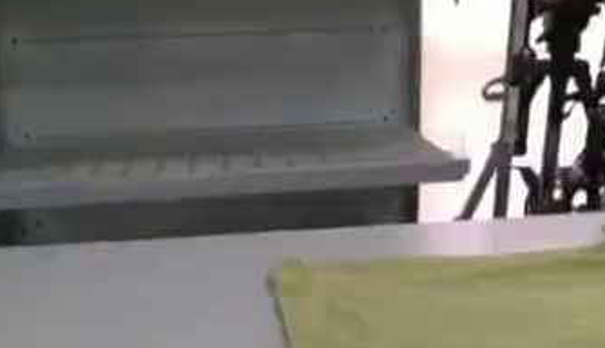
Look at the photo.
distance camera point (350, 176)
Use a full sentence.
Point (350, 176) is at a depth of 103 cm.

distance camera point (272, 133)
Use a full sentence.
Point (272, 133) is at a depth of 130 cm.

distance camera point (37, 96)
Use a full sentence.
Point (37, 96) is at a depth of 127 cm.

